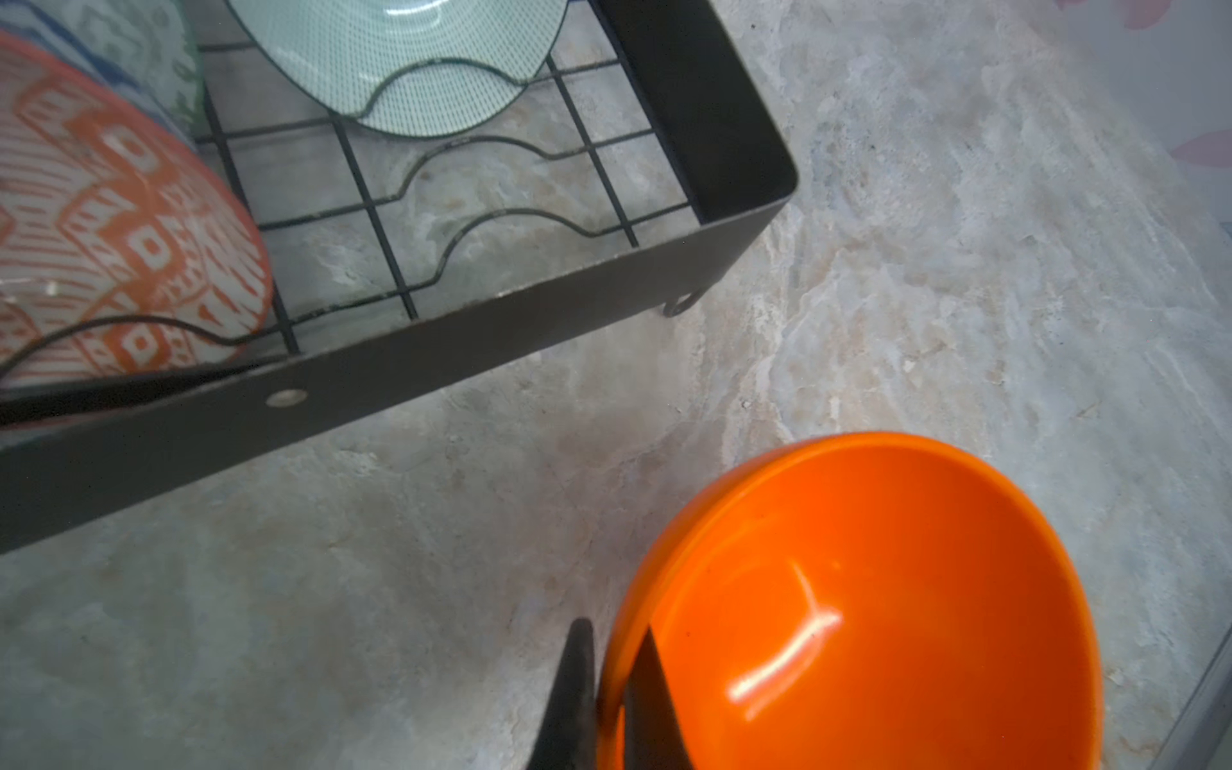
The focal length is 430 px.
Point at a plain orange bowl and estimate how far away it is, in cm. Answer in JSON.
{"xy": [857, 591], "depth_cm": 11.6}
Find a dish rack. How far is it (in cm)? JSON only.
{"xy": [122, 428], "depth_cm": 8.5}
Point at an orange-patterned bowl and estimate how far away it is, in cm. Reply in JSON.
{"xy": [126, 231], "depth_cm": 9.5}
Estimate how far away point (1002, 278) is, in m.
0.257
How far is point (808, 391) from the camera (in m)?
0.207
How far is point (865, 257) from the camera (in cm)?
23.6
